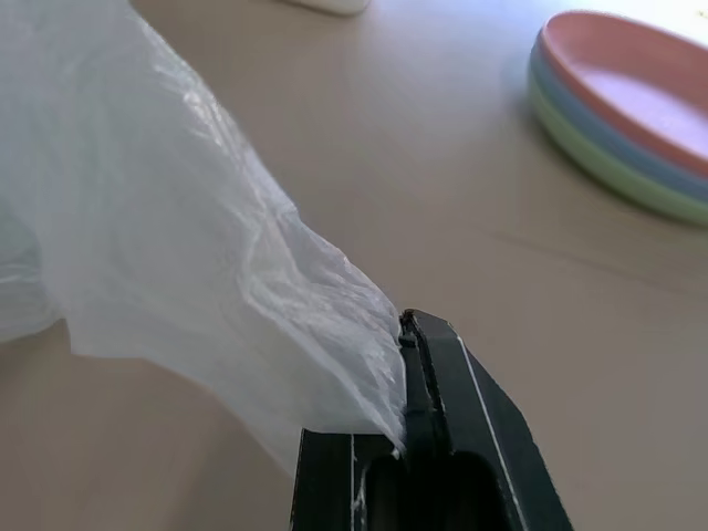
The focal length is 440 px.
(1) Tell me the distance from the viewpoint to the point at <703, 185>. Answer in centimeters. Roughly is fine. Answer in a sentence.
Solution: The point at <703, 185> appears at a camera distance of 23 centimeters.
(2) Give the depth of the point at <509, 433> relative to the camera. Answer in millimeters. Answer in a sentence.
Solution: The depth of the point at <509, 433> is 62 millimeters.
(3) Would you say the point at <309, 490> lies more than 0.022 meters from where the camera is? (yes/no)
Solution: Yes
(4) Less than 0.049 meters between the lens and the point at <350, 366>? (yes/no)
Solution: No
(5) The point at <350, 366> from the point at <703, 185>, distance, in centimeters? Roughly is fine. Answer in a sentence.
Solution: Measured point to point, the point at <350, 366> and the point at <703, 185> are 25 centimeters apart.
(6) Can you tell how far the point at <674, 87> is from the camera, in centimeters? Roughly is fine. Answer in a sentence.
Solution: The point at <674, 87> appears at a camera distance of 30 centimeters.
